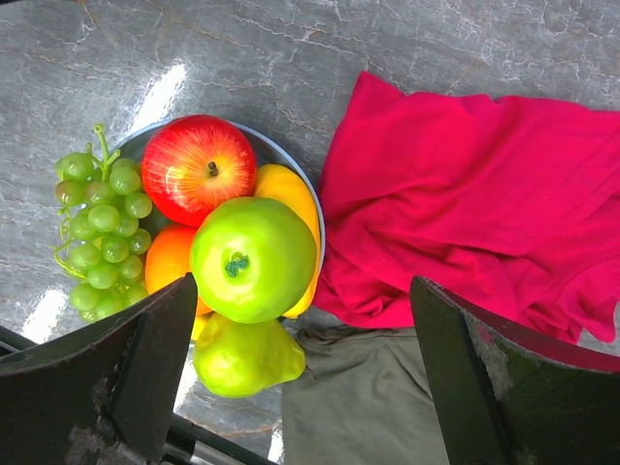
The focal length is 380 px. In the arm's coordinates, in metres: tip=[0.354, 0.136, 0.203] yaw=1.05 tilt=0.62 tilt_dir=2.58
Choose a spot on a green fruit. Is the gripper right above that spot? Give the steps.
Green fruit: at (253, 256)
Going straight down, the gripper lands at: (300, 237)
Gap right in the image ≈ -0.026 m
Gap up in the image ≈ -0.005 m
Image right, in the arm's axes = (cos(yaw), sin(yaw)) = (cos(1.05), sin(1.05)) = (0.498, 0.867)
Image up, in the arm's axes = (-sin(yaw), cos(yaw)) = (-0.867, 0.498)
Move = gap right × image right + gap up × image up = -0.026 × (0.498, 0.867) + (-0.005) × (-0.867, 0.498) = (-0.009, -0.025) m
New position = tip + move = (0.354, 0.136) + (-0.009, -0.025) = (0.345, 0.111) m
Length of the move = √((-0.009)² + (-0.025)²) = 0.027 m
Lined up (within 0.02 m)? 0.027 ≥ 0.02, so no
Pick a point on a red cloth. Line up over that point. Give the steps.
Red cloth: at (482, 196)
Going straight down, the gripper lands at: (300, 237)
Gap right in the image ≈ 0.151 m
Gap up in the image ≈ 0.010 m
Image right, in the arm's axes = (cos(yaw), sin(yaw)) = (cos(1.05), sin(1.05)) = (0.498, 0.867)
Image up, in the arm's axes = (-sin(yaw), cos(yaw)) = (-0.867, 0.498)
Move = gap right × image right + gap up × image up = 0.151 × (0.498, 0.867) + 0.010 × (-0.867, 0.498) = (0.067, 0.136) m
New position = tip + move = (0.354, 0.136) + (0.067, 0.136) = (0.421, 0.272) m
Length of the move = √(0.067² + 0.136²) = 0.152 m
Lined up before the move (within 0.02 m)? 0.152 ≥ 0.02, so no
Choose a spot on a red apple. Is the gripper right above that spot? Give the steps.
Red apple: at (199, 162)
Going straight down, the gripper lands at: (300, 237)
Gap right in the image ≈ -0.064 m
Gap up in the image ≈ 0.042 m
Image right, in the arm's axes = (cos(yaw), sin(yaw)) = (cos(1.05), sin(1.05)) = (0.498, 0.867)
Image up, in the arm's axes = (-sin(yaw), cos(yaw)) = (-0.867, 0.498)
Move = gap right × image right + gap up × image up = -0.064 × (0.498, 0.867) + 0.042 × (-0.867, 0.498) = (-0.068, -0.035) m
New position = tip + move = (0.354, 0.136) + (-0.068, -0.035) = (0.286, 0.101) m
Length of the move = √((-0.068)² + (-0.035)²) = 0.076 m
Lined up (within 0.02 m)? 0.076 ≥ 0.02, so no
